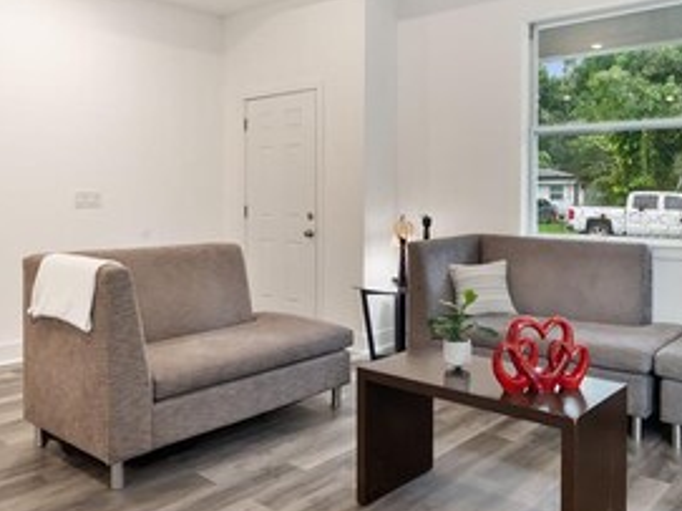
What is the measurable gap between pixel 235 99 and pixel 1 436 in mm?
3368

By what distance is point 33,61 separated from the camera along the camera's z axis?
4.79 metres

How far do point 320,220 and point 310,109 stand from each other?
34.5 inches

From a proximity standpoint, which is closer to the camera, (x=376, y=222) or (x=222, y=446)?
(x=222, y=446)

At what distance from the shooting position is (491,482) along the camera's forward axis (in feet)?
9.30

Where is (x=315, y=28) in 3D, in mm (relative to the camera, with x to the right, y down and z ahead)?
(-183, -1787, 5080)

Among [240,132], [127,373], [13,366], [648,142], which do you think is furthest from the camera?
[240,132]

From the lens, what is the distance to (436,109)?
4.90 m

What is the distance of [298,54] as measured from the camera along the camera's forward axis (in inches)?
206

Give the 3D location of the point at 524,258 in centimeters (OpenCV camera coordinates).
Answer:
(119, 0, 420)

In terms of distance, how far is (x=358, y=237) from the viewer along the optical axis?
4.94 m

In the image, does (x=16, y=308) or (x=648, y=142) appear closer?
(x=648, y=142)

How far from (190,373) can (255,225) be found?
294cm

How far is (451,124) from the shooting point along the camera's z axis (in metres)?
4.81

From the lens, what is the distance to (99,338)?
9.09ft

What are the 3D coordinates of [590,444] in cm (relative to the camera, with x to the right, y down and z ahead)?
(81, 60, 215)

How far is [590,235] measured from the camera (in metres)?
4.26

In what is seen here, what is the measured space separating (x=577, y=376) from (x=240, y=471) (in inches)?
58.8

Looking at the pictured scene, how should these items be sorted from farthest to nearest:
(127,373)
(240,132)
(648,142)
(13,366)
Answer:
(240,132) > (13,366) > (648,142) > (127,373)

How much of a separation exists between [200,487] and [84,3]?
12.5 ft

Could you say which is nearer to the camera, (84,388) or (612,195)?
(84,388)

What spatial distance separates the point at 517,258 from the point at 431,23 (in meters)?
1.92

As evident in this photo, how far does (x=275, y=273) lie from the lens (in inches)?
223
